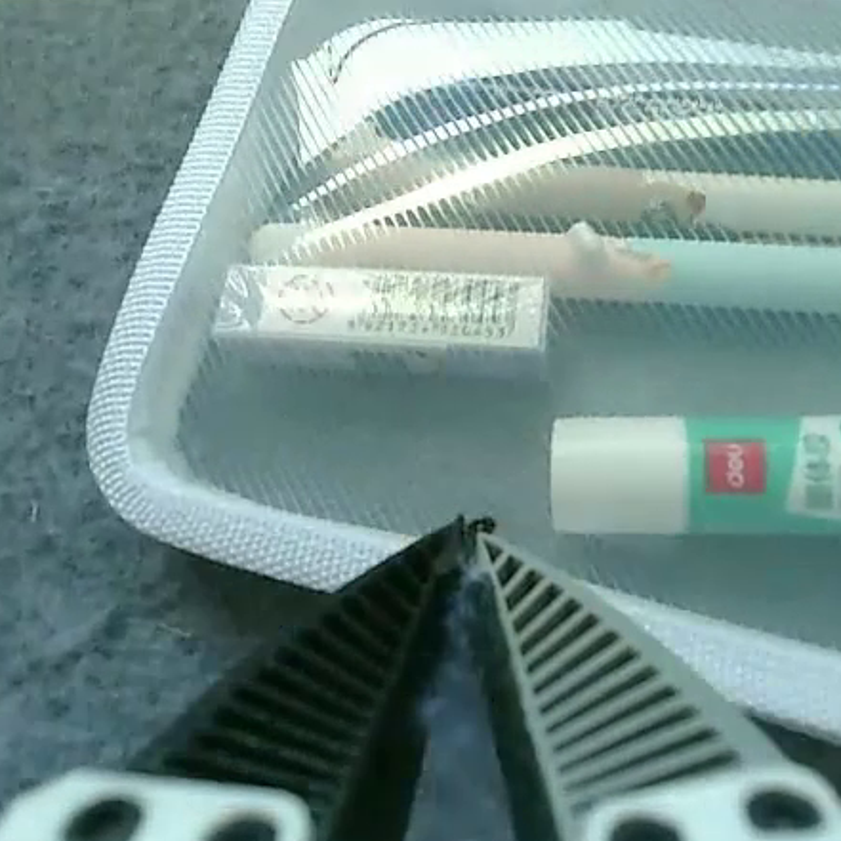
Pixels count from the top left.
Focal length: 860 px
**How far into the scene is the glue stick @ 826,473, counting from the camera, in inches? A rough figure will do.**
Approximately 5 inches

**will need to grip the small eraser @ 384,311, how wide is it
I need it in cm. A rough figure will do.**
Approximately 2 centimetres

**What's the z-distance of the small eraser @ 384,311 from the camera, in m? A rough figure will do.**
Approximately 0.16 metres

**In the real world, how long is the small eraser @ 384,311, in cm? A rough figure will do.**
Approximately 6 centimetres

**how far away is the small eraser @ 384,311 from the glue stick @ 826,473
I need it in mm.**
Approximately 81 millimetres

